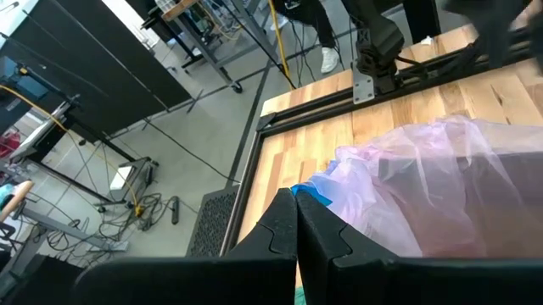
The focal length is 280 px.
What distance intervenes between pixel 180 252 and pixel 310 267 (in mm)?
2113

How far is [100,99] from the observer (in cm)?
339.0

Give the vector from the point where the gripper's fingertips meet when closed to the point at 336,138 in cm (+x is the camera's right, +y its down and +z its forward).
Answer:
(14.2, -6.0, 56.0)

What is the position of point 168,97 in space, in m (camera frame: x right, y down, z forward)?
(-1.314, -0.719, 3.416)

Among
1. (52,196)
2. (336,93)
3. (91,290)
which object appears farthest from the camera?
(52,196)

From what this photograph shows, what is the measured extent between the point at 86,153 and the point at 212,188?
1.98 metres

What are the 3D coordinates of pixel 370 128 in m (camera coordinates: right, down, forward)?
(0.222, -0.062, 0.630)

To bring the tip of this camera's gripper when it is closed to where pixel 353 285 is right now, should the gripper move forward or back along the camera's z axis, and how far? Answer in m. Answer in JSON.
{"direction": "back", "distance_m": 0.059}

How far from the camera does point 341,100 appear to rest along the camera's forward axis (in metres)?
0.74

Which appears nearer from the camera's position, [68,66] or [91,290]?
[91,290]

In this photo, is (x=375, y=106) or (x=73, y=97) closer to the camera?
(x=375, y=106)

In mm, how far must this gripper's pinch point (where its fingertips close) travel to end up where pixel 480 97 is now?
577

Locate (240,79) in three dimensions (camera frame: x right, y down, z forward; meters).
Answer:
(-0.385, -0.884, 3.181)

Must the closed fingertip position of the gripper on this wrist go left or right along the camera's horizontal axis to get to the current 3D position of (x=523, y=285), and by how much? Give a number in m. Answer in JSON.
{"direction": "right", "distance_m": 0.023}

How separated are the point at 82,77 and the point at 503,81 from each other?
3.81 meters

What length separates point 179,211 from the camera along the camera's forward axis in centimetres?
228.2

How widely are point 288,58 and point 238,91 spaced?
645mm

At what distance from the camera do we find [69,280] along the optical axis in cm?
203.0

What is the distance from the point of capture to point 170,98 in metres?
3.43

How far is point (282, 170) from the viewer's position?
0.70 m

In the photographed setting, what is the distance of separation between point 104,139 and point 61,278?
139.1cm

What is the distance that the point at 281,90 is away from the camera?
8.385 feet

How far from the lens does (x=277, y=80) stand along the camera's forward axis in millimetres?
2697

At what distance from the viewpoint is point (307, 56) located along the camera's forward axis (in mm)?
2619

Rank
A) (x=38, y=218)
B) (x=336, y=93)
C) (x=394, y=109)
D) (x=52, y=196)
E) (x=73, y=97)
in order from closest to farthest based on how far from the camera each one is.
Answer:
1. (x=394, y=109)
2. (x=336, y=93)
3. (x=38, y=218)
4. (x=73, y=97)
5. (x=52, y=196)

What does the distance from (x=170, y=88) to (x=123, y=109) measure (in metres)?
0.76

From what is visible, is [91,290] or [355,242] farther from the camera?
[355,242]
